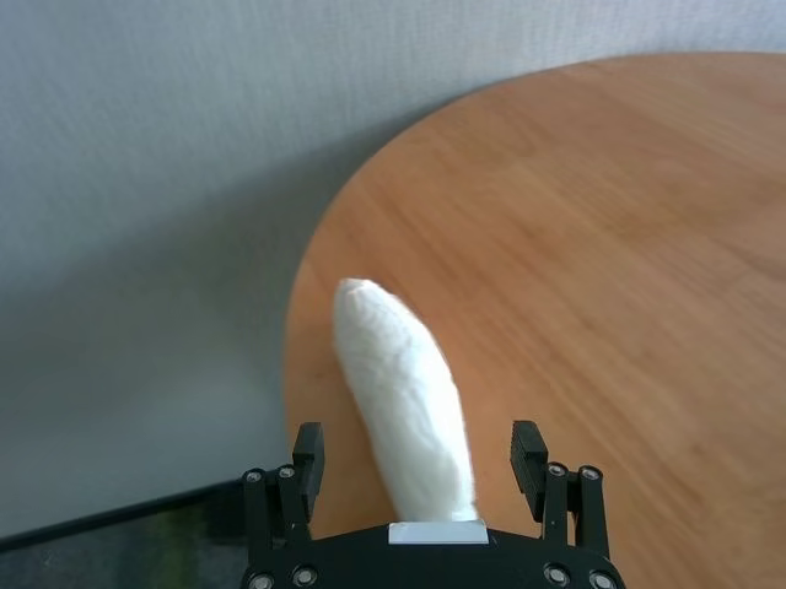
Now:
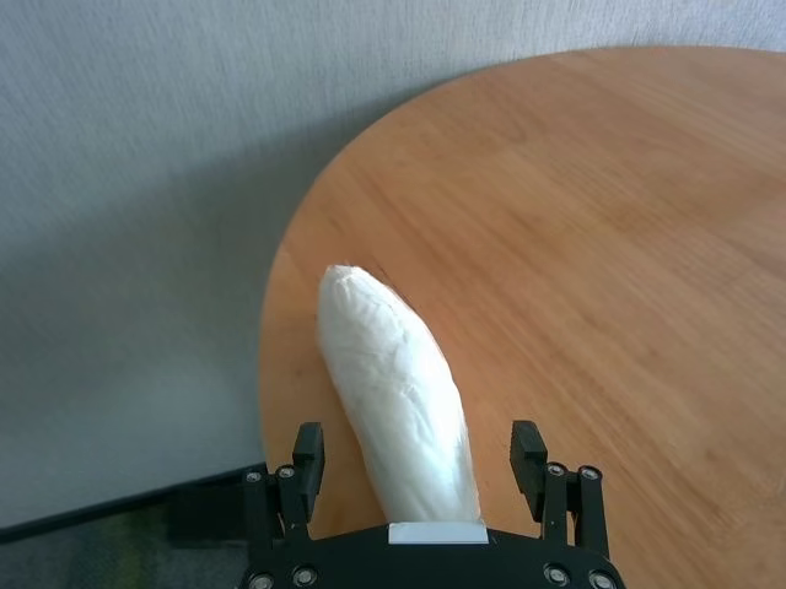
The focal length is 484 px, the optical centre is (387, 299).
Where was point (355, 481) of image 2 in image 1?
[367, 471]
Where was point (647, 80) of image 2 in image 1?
[656, 88]
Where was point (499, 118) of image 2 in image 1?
[508, 132]
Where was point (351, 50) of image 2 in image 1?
[368, 74]
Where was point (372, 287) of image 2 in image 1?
[380, 298]
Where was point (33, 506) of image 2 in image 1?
[85, 502]
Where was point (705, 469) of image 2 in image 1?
[690, 462]
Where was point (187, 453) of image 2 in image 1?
[224, 454]
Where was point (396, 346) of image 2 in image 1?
[400, 350]
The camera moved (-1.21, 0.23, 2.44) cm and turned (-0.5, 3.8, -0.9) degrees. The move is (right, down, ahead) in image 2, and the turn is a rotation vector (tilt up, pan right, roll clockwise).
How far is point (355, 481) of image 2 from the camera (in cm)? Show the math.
Match in image 1: (367, 471)
Lens distortion: small
With the camera's turn undone = (367, 471) rotated by (0.5, -3.8, 0.9) degrees = (332, 467)
Parallax in x = 332 − 355 = -23 px
Pixels from centre = 332 − 387 = -55 px
Depth = (focal length × move right − pixels from centre × move ahead) ÷ parallax = (484 × (-1.21) − (-55) × 2.44) ÷ (-23) = (-585.64 − (-134.2)) ÷ (-23) = -451.44 ÷ (-23) = 19.6 cm
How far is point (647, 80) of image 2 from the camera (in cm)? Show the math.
Match in image 1: (656, 88)
Lens distortion: small
With the camera's turn undone = (656, 88) rotated by (0.5, -3.8, 0.9) degrees = (619, 94)
Parallax in x = 619 − 647 = -28 px
Pixels from centre = 619 − 387 = 232 px
Depth = (focal length × move right − pixels from centre × move ahead) ÷ parallax = (484 × (-1.21) − 232 × 2.44) ÷ (-28) = (-585.64 − 566.08) ÷ (-28) = -1151.72 ÷ (-28) = 41.1 cm
